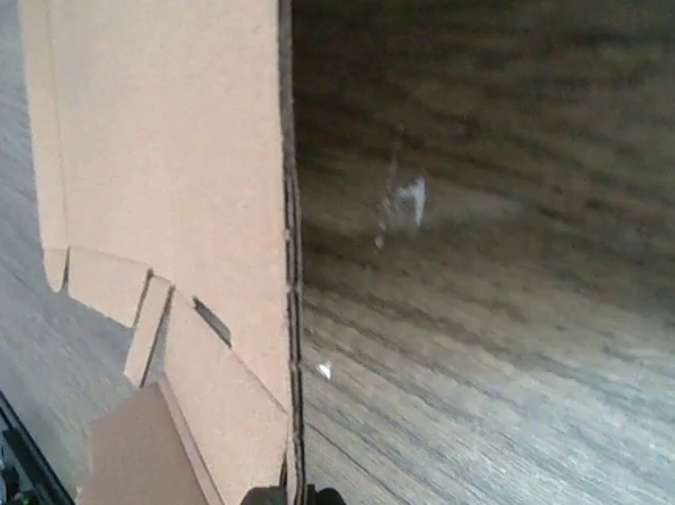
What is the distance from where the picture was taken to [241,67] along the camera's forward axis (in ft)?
0.625

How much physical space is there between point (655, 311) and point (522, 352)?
3.1 cm

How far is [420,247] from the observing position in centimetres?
16.4

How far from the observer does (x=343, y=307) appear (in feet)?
0.614

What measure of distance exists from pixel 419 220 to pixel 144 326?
153mm

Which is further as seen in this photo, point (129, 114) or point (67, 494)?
point (67, 494)

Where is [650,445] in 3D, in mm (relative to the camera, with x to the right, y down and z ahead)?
(62, 39, 126)

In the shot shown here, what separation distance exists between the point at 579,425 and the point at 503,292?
0.110 feet

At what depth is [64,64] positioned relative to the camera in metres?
0.316

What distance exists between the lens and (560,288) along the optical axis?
0.138 metres

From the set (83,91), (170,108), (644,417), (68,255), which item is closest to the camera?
(644,417)

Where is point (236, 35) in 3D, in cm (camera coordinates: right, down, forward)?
(-3.1, -6.6, 19.1)

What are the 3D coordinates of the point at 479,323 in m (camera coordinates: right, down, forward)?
(0.034, 0.018, 0.153)

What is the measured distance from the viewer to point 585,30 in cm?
13.2

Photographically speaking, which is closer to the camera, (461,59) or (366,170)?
(461,59)

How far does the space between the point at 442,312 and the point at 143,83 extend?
0.158 metres

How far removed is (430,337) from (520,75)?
6.7 centimetres

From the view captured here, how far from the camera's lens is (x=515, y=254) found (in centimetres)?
14.5

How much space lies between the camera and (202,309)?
22.5cm

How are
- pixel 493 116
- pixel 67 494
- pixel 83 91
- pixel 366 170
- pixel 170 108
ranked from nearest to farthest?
1. pixel 493 116
2. pixel 366 170
3. pixel 170 108
4. pixel 83 91
5. pixel 67 494

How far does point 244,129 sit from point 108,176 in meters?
0.123

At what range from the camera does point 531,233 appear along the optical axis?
14.2 centimetres

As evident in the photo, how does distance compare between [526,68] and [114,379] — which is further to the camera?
[114,379]
